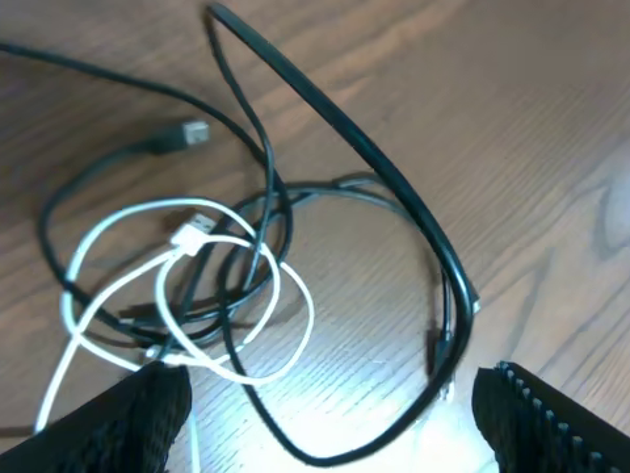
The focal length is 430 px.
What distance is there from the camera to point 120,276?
23.8cm

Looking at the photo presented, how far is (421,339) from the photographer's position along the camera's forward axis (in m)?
0.279

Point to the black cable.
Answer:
(345, 138)

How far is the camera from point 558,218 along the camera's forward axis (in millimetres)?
315

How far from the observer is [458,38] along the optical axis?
30.8cm

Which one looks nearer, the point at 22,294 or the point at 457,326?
the point at 22,294

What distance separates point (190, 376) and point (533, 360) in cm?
23.5

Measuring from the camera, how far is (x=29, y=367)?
22.3cm

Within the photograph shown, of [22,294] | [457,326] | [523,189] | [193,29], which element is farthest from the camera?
[523,189]

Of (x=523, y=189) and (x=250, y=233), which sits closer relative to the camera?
(x=250, y=233)

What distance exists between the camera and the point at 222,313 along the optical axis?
0.246 metres

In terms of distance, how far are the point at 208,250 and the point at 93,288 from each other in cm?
6.3

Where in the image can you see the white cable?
(159, 204)

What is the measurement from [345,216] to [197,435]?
154 mm

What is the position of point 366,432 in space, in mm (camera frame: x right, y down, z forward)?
(32, 123, 264)

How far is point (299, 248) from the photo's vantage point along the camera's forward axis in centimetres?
26.4

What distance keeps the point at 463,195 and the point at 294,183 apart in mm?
121

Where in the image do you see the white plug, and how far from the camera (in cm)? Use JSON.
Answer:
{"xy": [190, 239], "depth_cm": 23.4}

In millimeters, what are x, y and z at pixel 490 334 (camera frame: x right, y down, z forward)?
(123, 68, 292)

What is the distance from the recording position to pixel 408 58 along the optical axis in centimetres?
29.6
